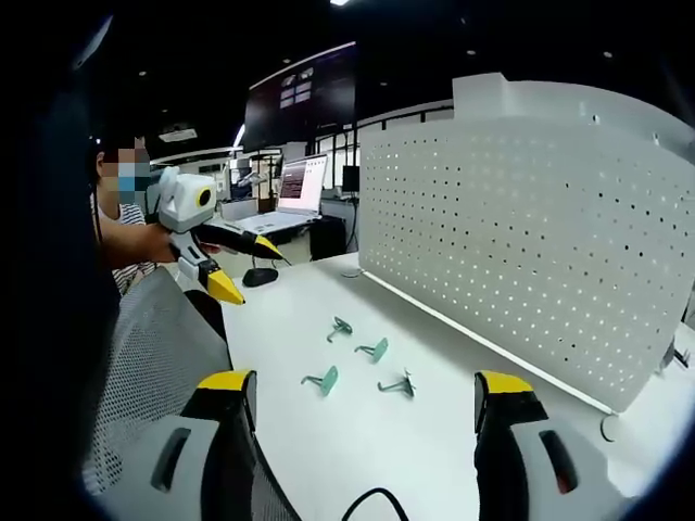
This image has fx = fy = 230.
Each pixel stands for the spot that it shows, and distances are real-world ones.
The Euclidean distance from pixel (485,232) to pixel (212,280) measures 15 inches.
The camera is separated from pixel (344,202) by 108 inches.
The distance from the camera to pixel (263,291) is 21 inches.
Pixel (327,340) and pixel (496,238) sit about 12 inches from each other.
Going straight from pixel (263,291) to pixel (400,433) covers 17 inches.
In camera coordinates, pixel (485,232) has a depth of 12 inches.
